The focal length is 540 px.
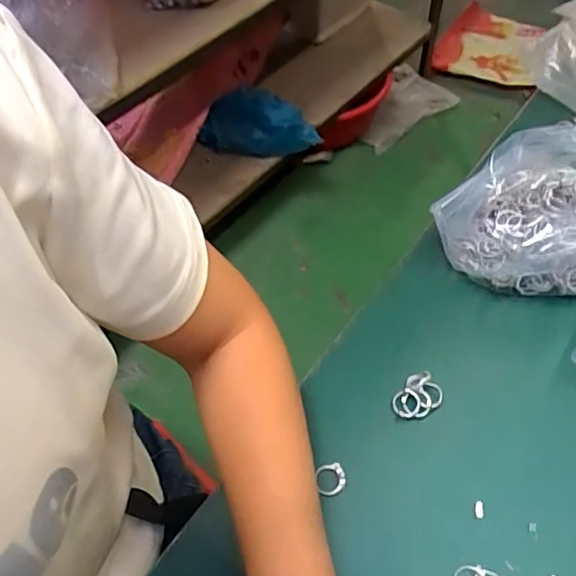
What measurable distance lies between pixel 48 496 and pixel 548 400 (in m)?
0.359

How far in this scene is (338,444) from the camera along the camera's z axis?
397mm

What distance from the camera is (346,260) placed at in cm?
128.0

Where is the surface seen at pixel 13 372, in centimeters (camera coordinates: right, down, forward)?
(-10.9, 3.3, 21.4)

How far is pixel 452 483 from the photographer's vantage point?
15.04 inches

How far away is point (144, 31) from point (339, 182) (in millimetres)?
634

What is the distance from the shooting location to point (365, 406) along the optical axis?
0.413 m

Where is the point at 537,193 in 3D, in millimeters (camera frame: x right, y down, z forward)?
(216, -82, 467)

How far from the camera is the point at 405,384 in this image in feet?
1.373

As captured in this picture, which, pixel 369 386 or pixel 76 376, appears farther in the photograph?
pixel 369 386

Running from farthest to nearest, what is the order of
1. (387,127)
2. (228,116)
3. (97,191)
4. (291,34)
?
(387,127)
(291,34)
(228,116)
(97,191)

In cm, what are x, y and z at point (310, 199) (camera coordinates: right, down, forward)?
(6.0, -23.7, 144.2)

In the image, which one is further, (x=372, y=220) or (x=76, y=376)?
(x=372, y=220)

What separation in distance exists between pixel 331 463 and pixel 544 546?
150mm

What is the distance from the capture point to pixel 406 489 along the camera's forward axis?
0.380 metres

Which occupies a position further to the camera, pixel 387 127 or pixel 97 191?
pixel 387 127

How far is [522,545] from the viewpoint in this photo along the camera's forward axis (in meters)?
0.360

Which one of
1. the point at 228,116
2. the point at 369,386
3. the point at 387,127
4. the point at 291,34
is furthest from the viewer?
the point at 387,127

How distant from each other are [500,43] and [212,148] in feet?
3.186

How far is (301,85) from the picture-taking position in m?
1.698

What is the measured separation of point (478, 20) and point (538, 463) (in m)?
1.766

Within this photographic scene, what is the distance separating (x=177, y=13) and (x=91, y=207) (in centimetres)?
85.9

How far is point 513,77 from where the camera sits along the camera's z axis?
62.60 inches
